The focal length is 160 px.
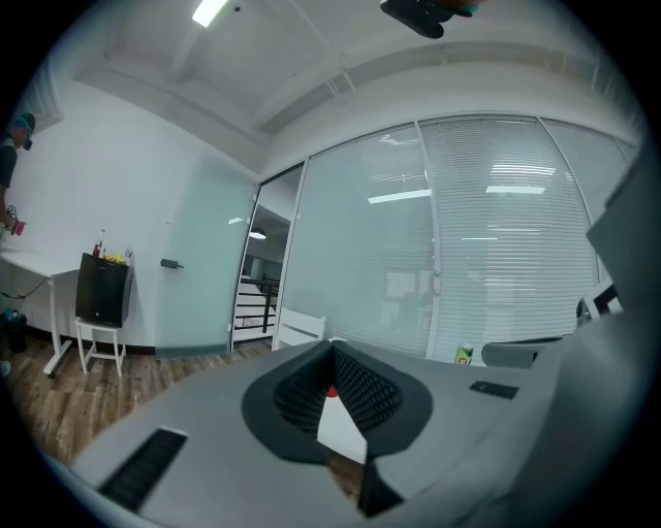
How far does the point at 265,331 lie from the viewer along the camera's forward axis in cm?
235.6

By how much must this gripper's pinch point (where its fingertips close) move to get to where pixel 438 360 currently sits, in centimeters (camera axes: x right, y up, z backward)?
(51.2, -42.7, -46.1)

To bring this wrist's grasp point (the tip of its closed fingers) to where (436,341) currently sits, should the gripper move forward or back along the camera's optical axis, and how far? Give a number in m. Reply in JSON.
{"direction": "forward", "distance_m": 0.493}

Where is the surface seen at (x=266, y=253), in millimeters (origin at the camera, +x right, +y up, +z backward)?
(-1150, 121, -2779)

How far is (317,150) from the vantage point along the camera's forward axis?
138.5 centimetres

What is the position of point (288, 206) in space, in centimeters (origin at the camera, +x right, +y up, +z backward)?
(-65.9, 87.3, -244.0)

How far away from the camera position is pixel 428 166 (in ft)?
2.610

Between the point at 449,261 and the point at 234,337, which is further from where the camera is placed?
the point at 234,337

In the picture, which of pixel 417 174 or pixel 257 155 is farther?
pixel 257 155

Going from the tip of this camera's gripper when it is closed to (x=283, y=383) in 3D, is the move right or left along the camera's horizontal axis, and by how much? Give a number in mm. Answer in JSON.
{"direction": "left", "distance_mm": 29}

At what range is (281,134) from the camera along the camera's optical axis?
2.042 meters

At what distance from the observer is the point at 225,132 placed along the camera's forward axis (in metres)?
1.507

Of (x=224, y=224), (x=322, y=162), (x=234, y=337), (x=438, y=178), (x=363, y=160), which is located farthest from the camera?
(x=234, y=337)

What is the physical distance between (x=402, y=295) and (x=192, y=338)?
200.8 cm

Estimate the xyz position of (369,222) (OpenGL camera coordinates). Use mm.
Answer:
(256, 237, -950)

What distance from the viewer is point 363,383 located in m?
0.071

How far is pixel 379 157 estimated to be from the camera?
3.314 feet

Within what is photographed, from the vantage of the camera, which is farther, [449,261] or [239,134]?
[239,134]

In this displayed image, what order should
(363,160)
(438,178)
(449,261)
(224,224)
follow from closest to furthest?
(449,261) → (438,178) → (363,160) → (224,224)

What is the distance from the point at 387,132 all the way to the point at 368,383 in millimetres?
1531

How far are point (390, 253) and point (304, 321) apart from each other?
0.672 metres

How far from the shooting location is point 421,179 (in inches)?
31.99

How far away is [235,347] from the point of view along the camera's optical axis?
1.768m

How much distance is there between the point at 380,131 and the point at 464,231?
104.4 centimetres

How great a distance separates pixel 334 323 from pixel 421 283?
0.560 m

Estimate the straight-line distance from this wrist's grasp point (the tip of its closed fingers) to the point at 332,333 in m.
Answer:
0.903

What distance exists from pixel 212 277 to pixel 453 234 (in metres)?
2.118
